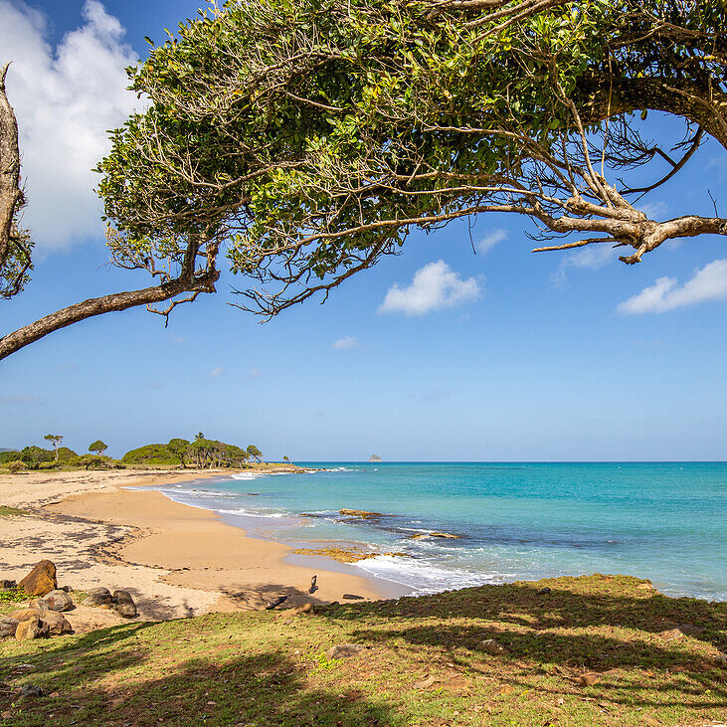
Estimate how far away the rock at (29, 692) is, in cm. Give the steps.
Edge pixels: (17, 694), (45, 691)
Actual size ≈ 27.4 cm
Size in pixels = √((45 - 17)² + (694 - 691)²) = 28 px
Focal length ≈ 540 px
Depth = focal length × actual size / size in pixels = 540 × 27.4 / 28 = 528.4 cm
